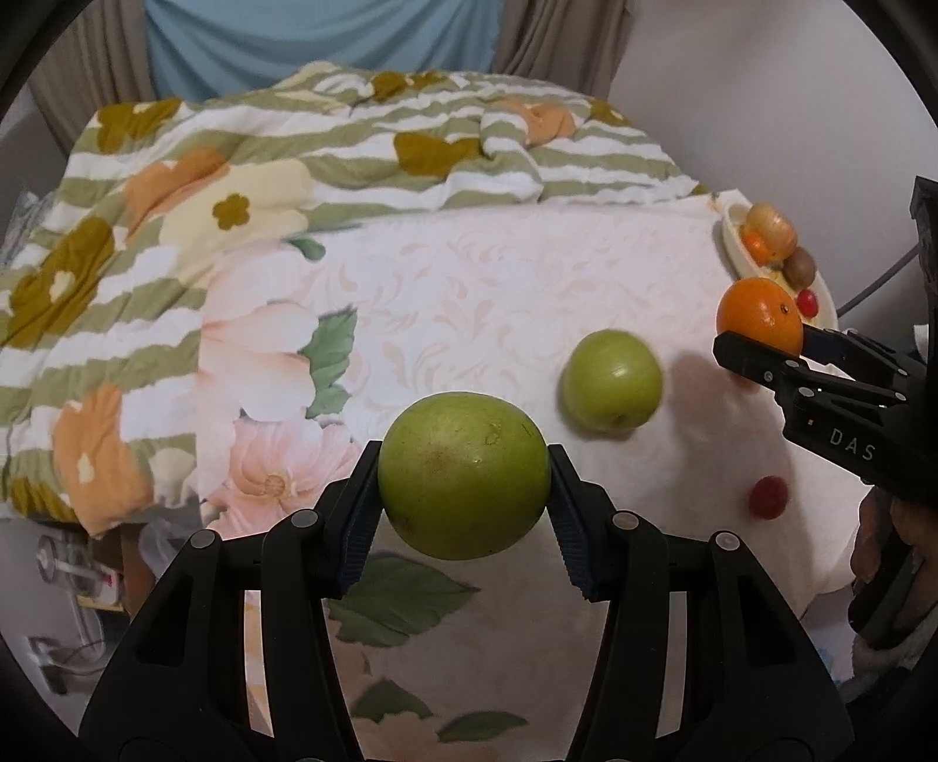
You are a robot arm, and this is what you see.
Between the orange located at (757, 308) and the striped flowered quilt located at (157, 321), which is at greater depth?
striped flowered quilt
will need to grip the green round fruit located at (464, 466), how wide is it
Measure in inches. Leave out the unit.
1.8
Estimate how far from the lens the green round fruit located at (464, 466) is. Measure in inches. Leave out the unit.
3.3
